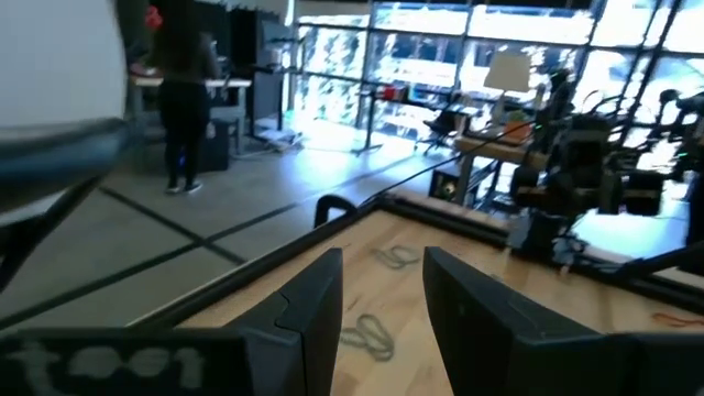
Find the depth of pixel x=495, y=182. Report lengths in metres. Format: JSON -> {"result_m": 3.146}
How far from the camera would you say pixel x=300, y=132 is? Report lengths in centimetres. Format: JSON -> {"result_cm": 537.8}
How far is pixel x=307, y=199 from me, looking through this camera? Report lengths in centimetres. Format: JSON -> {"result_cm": 330.7}
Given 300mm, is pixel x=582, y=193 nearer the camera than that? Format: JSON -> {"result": false}
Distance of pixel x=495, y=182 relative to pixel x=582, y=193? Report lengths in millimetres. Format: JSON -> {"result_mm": 2801}
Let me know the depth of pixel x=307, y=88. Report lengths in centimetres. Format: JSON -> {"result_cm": 517.7}
